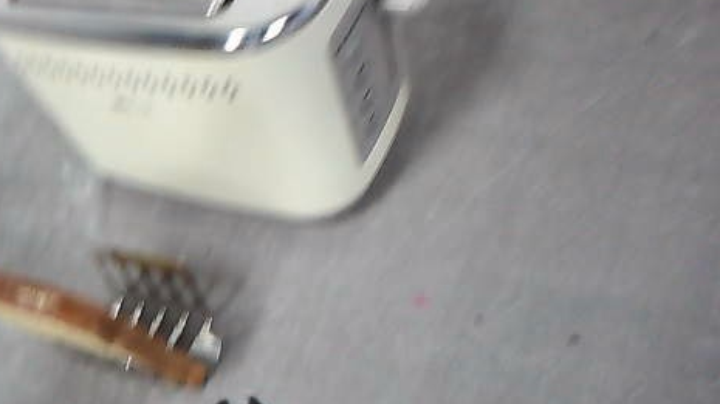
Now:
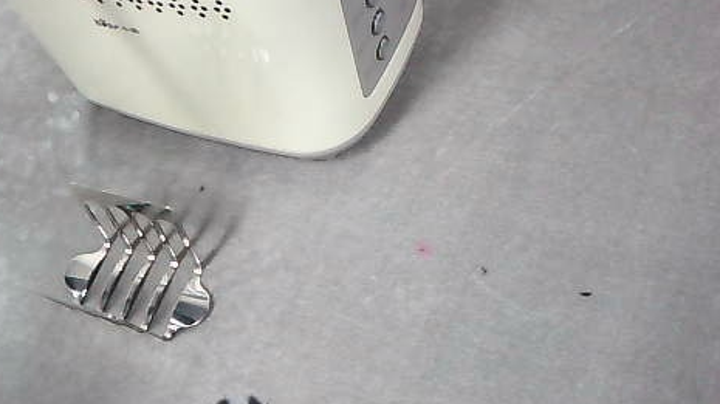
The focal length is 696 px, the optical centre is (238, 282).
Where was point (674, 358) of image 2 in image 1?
[659, 394]
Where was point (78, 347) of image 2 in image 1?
[92, 400]
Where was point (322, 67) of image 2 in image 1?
[324, 135]
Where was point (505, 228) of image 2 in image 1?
[495, 280]
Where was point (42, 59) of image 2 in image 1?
[58, 138]
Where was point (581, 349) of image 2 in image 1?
[572, 388]
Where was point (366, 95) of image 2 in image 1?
[360, 163]
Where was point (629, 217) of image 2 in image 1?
[608, 268]
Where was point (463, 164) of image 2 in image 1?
[453, 224]
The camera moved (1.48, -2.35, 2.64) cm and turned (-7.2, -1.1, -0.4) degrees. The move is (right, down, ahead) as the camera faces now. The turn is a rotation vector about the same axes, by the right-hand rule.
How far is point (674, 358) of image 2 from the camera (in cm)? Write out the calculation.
Match in image 1: (659, 394)
Lens distortion: small
Corrected for the turn = (659, 394) rotated by (7.2, 1.1, 0.4) degrees = (672, 309)
Shift in y = 309 - 358 = -49 px
Pixels from centre = 309 - 282 = 27 px
Depth = (focal length * move down - pixels from centre * move ahead) / shift = (696 * (-2.35) - 27 * 2.64) / (-49) = (-1635.6 - 71.28) / (-49) = -1706.88 / (-49) = 34.8 cm
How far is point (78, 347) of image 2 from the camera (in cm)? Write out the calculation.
Match in image 1: (92, 400)
Lens distortion: small
Corrected for the turn = (92, 400) rotated by (7.2, 1.1, 0.4) degrees = (107, 310)
Shift in y = 310 - 347 = -37 px
Pixels from centre = 310 - 282 = 28 px
Depth = (focal length * move down - pixels from centre * move ahead) / shift = (696 * (-2.35) - 28 * 2.64) / (-37) = (-1635.6 - 73.92) / (-37) = -1709.52 / (-37) = 46.2 cm
